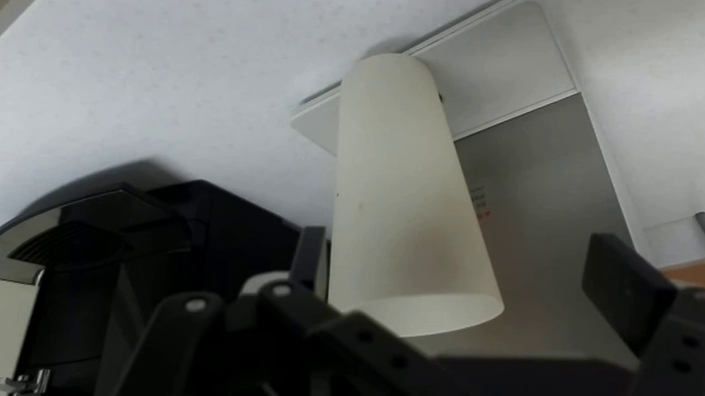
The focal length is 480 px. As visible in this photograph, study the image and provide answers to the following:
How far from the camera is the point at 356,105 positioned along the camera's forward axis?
27.2 cm

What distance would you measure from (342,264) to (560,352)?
140mm

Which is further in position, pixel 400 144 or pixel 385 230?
pixel 400 144

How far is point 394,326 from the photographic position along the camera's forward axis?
23.8 centimetres

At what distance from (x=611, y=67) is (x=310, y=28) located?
0.694 feet

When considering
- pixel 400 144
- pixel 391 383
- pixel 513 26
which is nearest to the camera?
pixel 391 383

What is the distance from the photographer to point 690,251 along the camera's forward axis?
1.815ft

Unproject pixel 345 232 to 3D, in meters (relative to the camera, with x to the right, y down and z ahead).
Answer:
(-0.003, 0.017, 0.238)

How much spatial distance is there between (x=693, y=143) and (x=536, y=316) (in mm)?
267

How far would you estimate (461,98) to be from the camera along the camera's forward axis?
0.323 m

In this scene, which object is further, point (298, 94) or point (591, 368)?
point (298, 94)

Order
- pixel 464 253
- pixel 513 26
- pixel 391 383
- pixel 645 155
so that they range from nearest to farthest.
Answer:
pixel 391 383
pixel 464 253
pixel 513 26
pixel 645 155

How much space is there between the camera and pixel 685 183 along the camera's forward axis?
490mm

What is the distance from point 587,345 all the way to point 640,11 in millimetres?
204

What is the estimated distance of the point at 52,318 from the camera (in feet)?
1.629

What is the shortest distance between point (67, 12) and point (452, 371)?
0.297 meters

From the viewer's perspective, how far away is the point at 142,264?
0.435 metres

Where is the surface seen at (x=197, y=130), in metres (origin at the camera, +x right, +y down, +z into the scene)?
(-0.120, -0.053, 0.381)

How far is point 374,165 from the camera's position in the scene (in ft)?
0.803

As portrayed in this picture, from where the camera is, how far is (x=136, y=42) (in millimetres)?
301

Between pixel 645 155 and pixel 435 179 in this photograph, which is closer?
pixel 435 179

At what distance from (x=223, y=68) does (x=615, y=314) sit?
273 millimetres

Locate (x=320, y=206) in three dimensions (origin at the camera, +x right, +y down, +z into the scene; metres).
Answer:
(-0.033, 0.009, 0.502)
